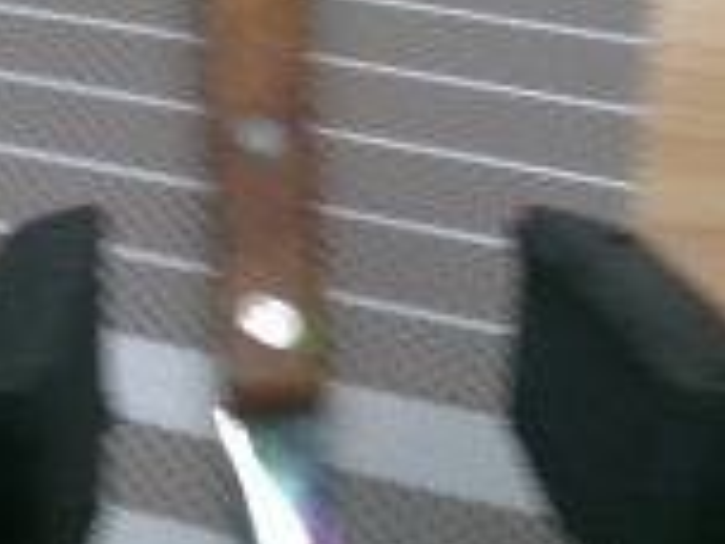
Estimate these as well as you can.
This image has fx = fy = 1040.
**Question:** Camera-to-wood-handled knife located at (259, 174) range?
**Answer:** 138 mm.

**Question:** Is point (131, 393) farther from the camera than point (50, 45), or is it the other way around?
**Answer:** Point (50, 45).

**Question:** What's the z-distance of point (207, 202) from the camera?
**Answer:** 144 mm.

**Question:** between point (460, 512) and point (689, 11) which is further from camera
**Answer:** Point (689, 11).

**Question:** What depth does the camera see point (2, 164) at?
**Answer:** 145 mm.

